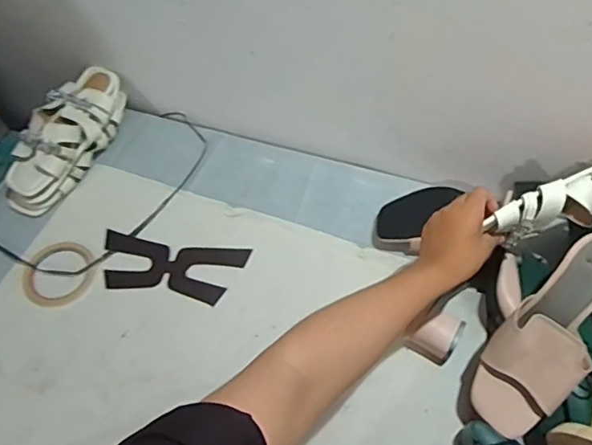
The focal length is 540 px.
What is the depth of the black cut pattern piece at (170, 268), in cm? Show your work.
Edges: (104, 247), (244, 267)
Actual span ≈ 20.3 cm
Apparent span = sqrt((244 - 104)^2 + (267 - 247)^2) = 141 px
Distance = focal length * actual span / apparent span = 540 * 20.3 / 141 = 77.7 cm
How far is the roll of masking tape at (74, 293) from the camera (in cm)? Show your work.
Edges: (22, 274), (95, 274)
Actual span ≈ 10.4 cm
Apparent span = 95 - 22 = 73 px
Distance = focal length * actual span / apparent span = 540 * 10.4 / 73 = 76.9 cm
